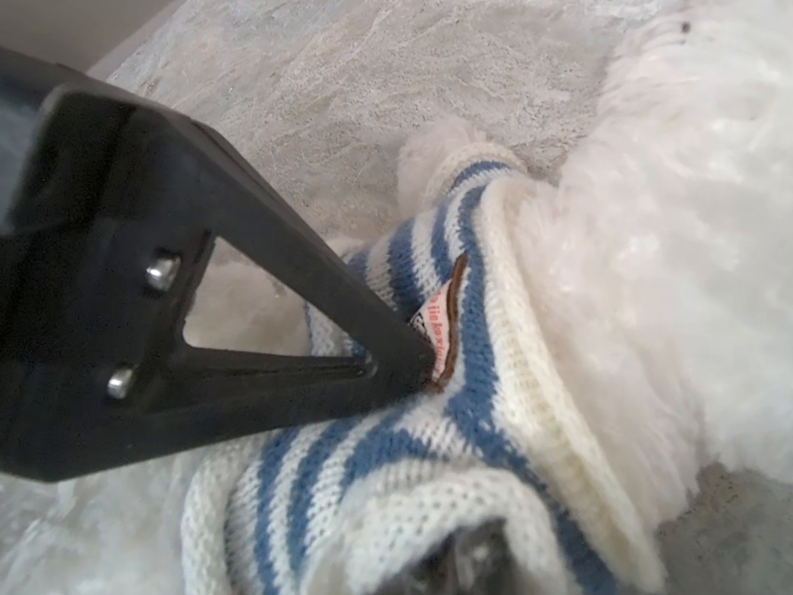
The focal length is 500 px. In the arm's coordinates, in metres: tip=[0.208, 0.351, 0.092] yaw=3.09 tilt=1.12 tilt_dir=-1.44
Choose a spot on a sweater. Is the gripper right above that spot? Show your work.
Sweater: at (416, 460)
Where the gripper would land: (441, 531)
Offset right in the image ≈ -0.002 m
Offset up in the image ≈ 0.010 m
Image right, in the arm's axes = (cos(yaw), sin(yaw)) = (cos(3.09), sin(3.09)) = (-0.999, 0.052)
Image up, in the arm's axes = (-sin(yaw), cos(yaw)) = (-0.052, -0.999)
Move = offset right · image right + offset up · image up = -0.002 · (-0.999, 0.052) + 0.010 · (-0.052, -0.999) = (0.001, -0.010) m
Target = tip + move = (0.208, 0.351) + (0.001, -0.010) = (0.209, 0.341) m
Length of the move = √(0.001² + (-0.010)²) = 0.010 m
Lined up (within 0.02 m)? 0.010 < 0.02, so yes
